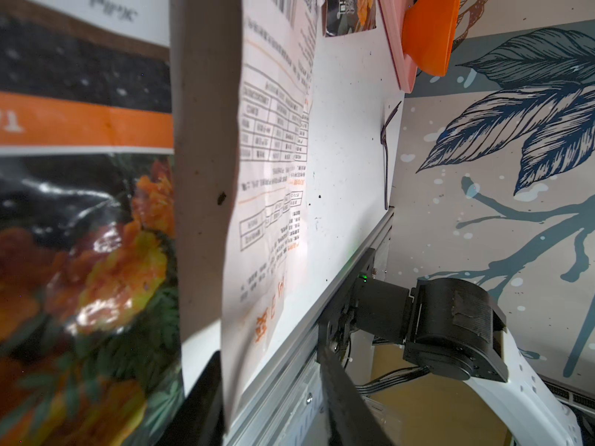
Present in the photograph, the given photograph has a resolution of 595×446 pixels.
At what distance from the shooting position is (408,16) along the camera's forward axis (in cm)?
33.6

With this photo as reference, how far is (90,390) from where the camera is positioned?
69mm

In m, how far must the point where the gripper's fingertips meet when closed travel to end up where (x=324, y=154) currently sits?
0.141

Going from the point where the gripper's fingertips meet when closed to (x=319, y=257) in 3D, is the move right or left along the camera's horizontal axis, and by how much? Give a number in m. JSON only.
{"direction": "right", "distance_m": 0.028}

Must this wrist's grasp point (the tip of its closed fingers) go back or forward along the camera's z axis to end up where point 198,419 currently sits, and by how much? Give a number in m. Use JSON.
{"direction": "back", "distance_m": 0.031}

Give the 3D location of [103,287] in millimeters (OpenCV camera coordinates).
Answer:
(-56, 17, 67)

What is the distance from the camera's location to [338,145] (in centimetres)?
21.8

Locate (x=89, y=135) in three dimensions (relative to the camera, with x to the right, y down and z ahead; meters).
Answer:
(-0.052, -0.020, 0.057)

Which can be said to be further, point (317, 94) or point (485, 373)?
point (485, 373)

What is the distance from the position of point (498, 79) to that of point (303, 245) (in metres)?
0.511

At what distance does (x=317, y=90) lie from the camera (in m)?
0.165

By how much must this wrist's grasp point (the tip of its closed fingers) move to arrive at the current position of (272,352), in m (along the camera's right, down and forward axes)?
(-0.009, 0.036, 0.080)

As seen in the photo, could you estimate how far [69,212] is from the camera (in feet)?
0.187

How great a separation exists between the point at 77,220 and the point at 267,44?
0.245 feet

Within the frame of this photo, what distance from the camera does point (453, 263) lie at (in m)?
0.577

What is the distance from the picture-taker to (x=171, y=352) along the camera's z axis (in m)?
0.094

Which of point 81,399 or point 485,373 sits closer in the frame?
point 81,399

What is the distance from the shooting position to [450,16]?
297 mm

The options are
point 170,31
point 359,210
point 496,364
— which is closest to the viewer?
point 170,31

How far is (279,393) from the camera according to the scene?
0.642 ft

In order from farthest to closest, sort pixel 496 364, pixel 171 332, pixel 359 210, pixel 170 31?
pixel 359 210, pixel 496 364, pixel 171 332, pixel 170 31

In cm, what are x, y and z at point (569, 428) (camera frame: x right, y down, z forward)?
(30.4, 21.7, 31.8)

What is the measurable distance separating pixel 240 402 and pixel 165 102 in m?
0.156

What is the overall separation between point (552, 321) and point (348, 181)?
54.2 cm

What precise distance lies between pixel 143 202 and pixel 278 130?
59mm

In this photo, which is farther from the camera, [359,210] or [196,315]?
[359,210]

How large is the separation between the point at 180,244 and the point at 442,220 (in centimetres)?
59.1
